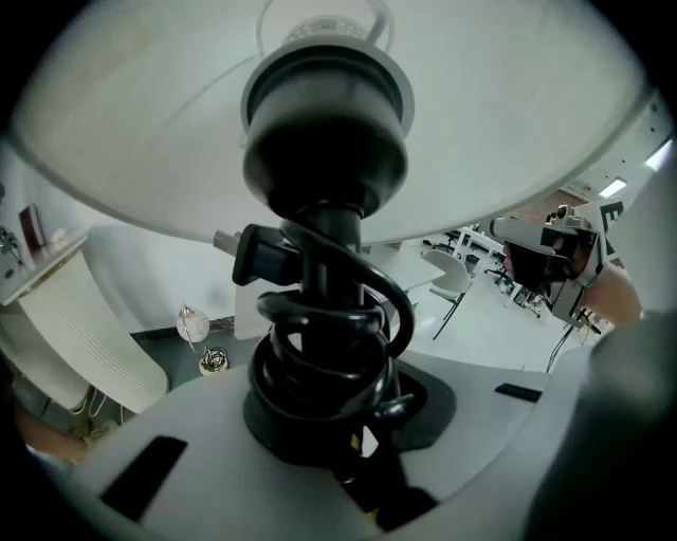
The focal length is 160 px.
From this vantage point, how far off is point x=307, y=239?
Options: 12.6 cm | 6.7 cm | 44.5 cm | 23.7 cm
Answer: 6.7 cm
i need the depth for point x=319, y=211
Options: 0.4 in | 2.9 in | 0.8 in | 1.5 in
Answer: 2.9 in
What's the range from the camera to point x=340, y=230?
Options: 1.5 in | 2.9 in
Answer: 2.9 in
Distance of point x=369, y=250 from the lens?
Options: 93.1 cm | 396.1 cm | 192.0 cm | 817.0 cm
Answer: 93.1 cm
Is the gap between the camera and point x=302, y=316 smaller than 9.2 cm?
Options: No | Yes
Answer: Yes
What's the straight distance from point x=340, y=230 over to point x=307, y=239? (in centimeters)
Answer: 1.6 cm
